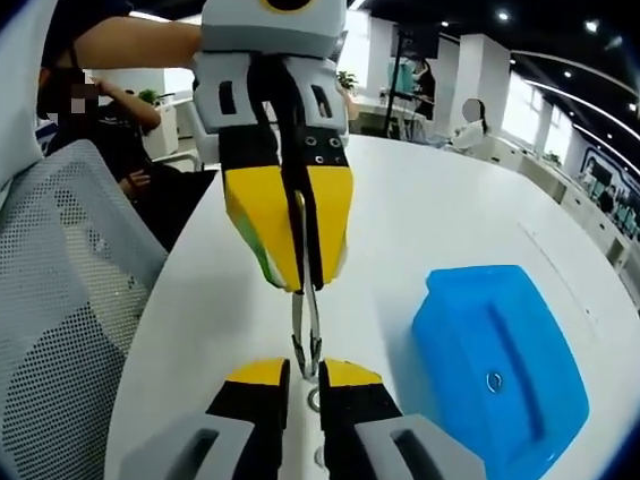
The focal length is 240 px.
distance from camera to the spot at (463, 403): 9.8 centimeters.
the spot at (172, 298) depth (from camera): 17.6 centimeters.
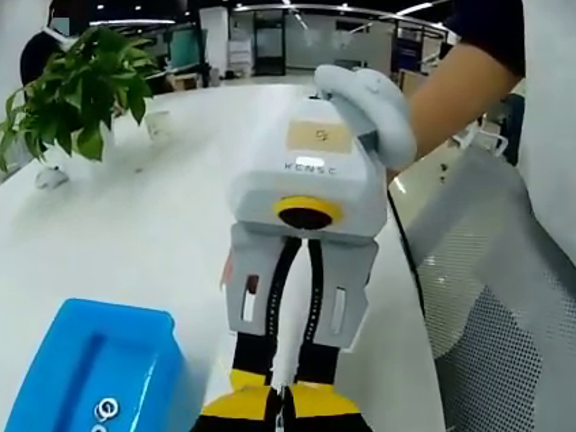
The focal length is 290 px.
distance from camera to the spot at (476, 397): 19.2 centimeters.
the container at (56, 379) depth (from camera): 16.0 centimeters.
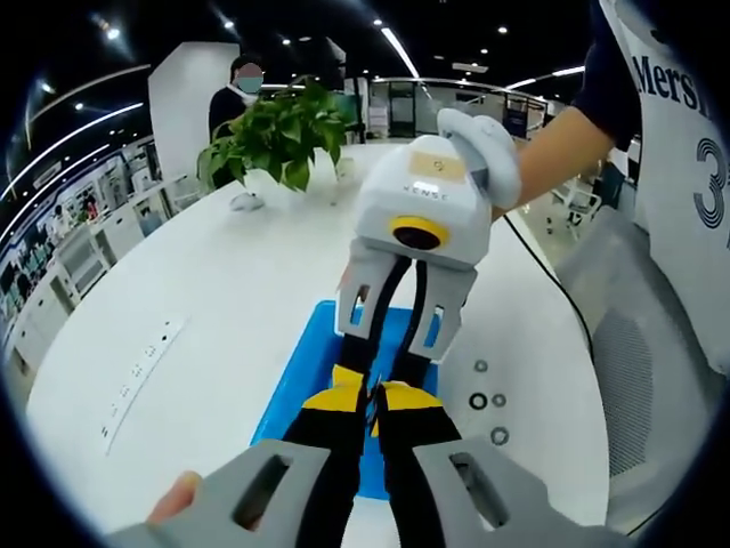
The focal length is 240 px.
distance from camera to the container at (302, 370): 19.9 centimeters.
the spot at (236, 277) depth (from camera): 37.1 centimeters.
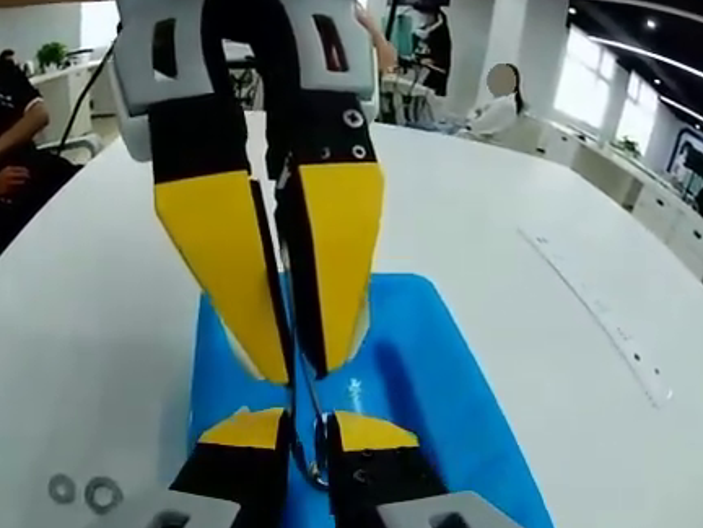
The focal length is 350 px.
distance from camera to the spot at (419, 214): 38.3 centimeters.
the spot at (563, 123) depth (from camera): 366.7 centimeters.
